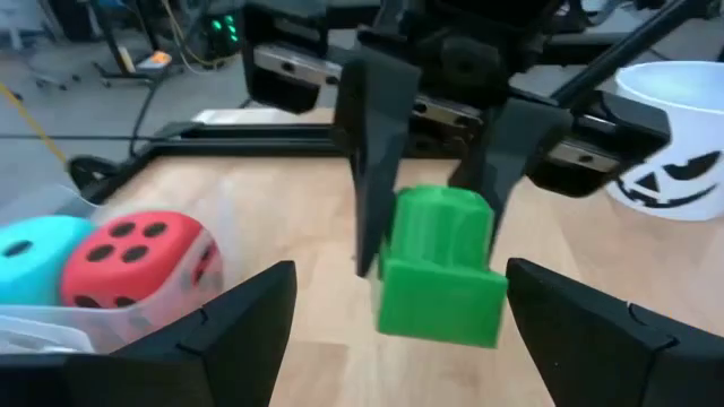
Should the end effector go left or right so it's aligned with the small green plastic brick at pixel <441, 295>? Right
